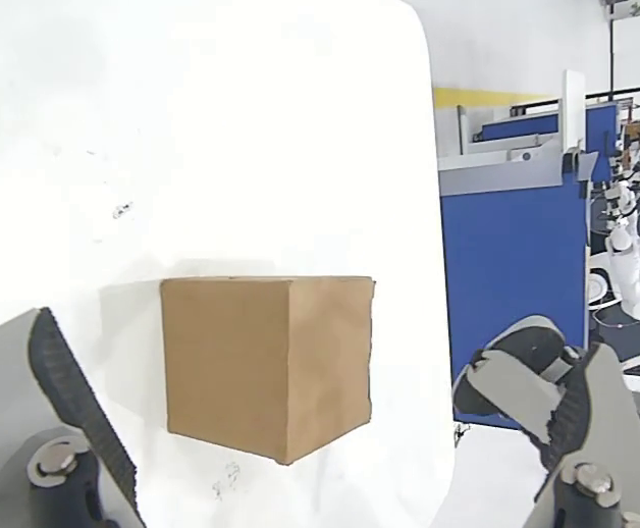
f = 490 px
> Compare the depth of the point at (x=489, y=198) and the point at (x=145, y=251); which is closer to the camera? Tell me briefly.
The point at (x=145, y=251), it seems.
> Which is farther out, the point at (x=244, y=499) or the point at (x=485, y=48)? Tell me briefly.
It's the point at (x=485, y=48).
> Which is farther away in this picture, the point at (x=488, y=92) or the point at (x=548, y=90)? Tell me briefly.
It's the point at (x=548, y=90).
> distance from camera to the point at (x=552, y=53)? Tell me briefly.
It's 487 centimetres away.
